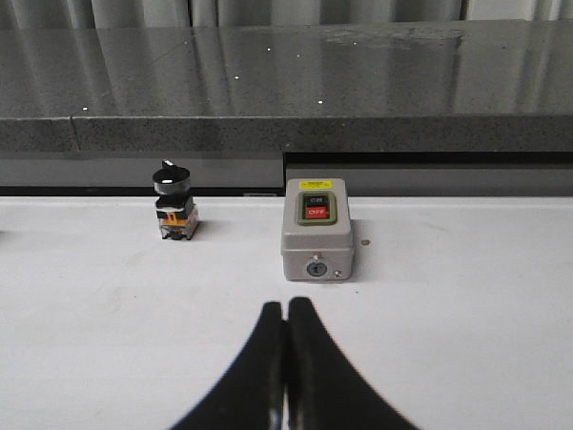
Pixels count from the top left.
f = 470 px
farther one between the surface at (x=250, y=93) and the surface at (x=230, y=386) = the surface at (x=250, y=93)
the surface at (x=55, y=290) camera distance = 15.7 in
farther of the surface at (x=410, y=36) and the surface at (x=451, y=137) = the surface at (x=410, y=36)
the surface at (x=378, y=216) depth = 19.0 in
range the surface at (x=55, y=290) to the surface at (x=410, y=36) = 27.6 in
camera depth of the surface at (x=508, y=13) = 38.2 in
